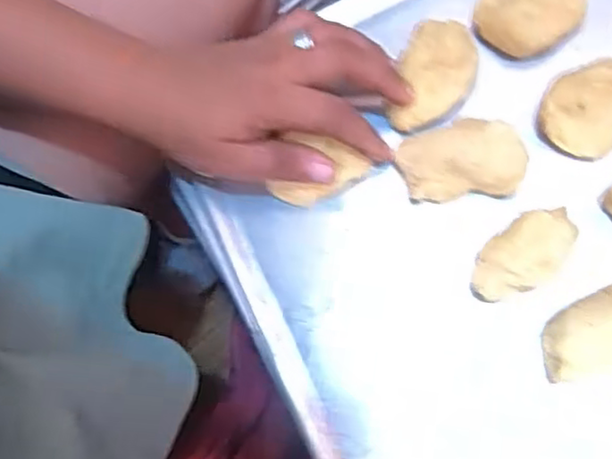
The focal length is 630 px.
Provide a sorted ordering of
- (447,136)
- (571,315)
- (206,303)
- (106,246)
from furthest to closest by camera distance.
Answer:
(206,303)
(106,246)
(447,136)
(571,315)

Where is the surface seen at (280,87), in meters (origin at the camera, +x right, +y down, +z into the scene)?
(-0.011, -0.071, 0.338)

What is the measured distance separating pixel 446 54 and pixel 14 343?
271 mm

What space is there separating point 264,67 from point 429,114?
9.6 cm

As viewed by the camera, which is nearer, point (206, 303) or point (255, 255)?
point (255, 255)

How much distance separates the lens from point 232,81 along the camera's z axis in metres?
0.347

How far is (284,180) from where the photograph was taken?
1.176ft

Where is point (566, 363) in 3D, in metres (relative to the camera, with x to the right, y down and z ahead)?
(0.135, 0.069, 0.304)

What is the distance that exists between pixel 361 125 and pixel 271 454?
1.150 ft

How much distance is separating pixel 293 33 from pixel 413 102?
7.5cm

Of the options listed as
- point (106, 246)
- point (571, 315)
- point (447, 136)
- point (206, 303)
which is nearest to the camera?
point (571, 315)

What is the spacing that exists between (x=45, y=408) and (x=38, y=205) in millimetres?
118

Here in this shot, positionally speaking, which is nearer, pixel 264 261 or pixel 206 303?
pixel 264 261

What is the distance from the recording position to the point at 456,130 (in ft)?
1.146

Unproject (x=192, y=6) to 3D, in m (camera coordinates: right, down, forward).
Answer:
(-0.072, -0.146, 0.455)

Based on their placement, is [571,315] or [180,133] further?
[180,133]

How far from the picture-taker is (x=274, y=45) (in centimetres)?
35.9

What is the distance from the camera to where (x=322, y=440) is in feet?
1.106

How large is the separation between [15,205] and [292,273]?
14.9 cm

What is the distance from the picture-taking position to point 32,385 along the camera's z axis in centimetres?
31.5

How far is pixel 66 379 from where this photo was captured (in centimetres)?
33.2

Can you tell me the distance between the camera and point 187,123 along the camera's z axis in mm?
351

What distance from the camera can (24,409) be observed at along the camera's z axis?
306 millimetres
